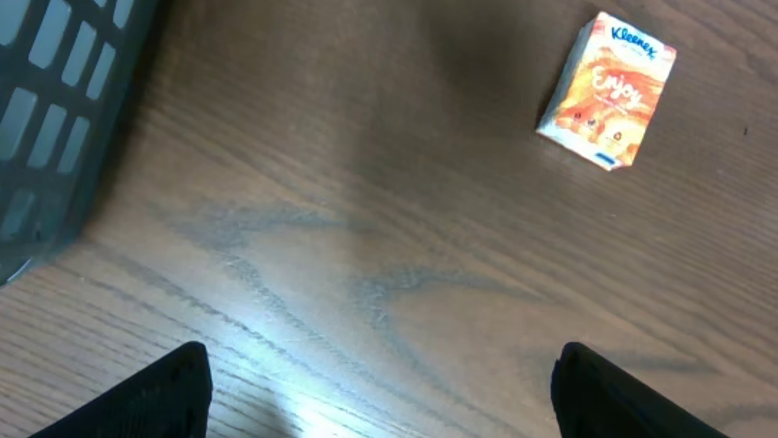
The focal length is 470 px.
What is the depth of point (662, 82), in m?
0.25
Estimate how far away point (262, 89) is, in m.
0.27
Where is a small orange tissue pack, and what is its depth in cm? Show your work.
Position in the image: (599, 110)
Opposite edges: (581, 155), (636, 29)
Apparent span = √((636 - 581)² + (155 - 29)²) = 137 px
True span ≈ 7.5 cm
Depth = focal length · true span / apparent span = 470 · 7.5 / 137 = 25.7 cm
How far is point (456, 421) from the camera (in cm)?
26.0
